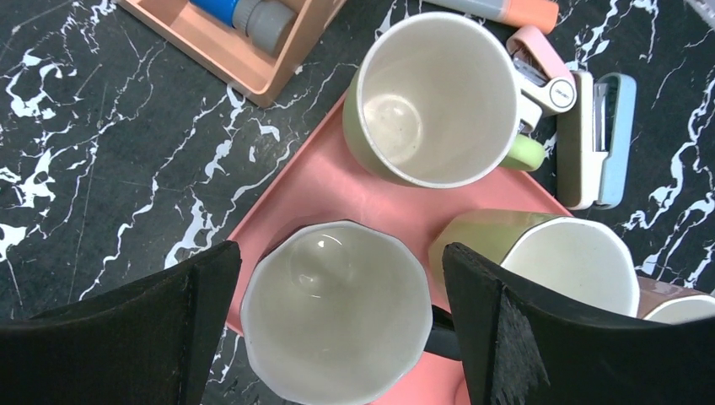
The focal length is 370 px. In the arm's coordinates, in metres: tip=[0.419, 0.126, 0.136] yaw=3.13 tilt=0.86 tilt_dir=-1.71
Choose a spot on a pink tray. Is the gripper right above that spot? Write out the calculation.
Pink tray: at (324, 190)
Going straight down, the gripper lands at: (321, 229)
Offset right in the image ≈ 0.003 m
Offset up in the image ≈ 0.027 m
Image right, in the arm's axes = (cos(yaw), sin(yaw)) = (cos(3.13), sin(3.13)) = (-1.000, 0.012)
Image up, in the arm's axes = (-sin(yaw), cos(yaw)) = (-0.012, -1.000)
Move = offset right · image right + offset up · image up = 0.003 · (-1.000, 0.012) + 0.027 · (-0.012, -1.000) = (-0.003, -0.027) m
New position = tip + move = (0.419, 0.126) + (-0.003, -0.027) = (0.416, 0.099) m
Length of the move = √((-0.003)² + (-0.027)²) = 0.027 m
Lined up (within 0.02 m)? 0.027 ≥ 0.02, so no
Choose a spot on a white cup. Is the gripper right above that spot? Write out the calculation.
White cup: at (335, 305)
Going straight down, the gripper lands at: (321, 229)
Offset right in the image ≈ 0.008 m
Offset up in the image ≈ -0.049 m
Image right, in the arm's axes = (cos(yaw), sin(yaw)) = (cos(3.13), sin(3.13)) = (-1.000, 0.012)
Image up, in the arm's axes = (-sin(yaw), cos(yaw)) = (-0.012, -1.000)
Move = offset right · image right + offset up · image up = 0.008 · (-1.000, 0.012) + (-0.049) · (-0.012, -1.000) = (-0.007, 0.049) m
New position = tip + move = (0.419, 0.126) + (-0.007, 0.049) = (0.412, 0.175) m
Length of the move = √((-0.007)² + 0.049²) = 0.049 m
Lined up (within 0.02 m)? 0.049 ≥ 0.02, so no
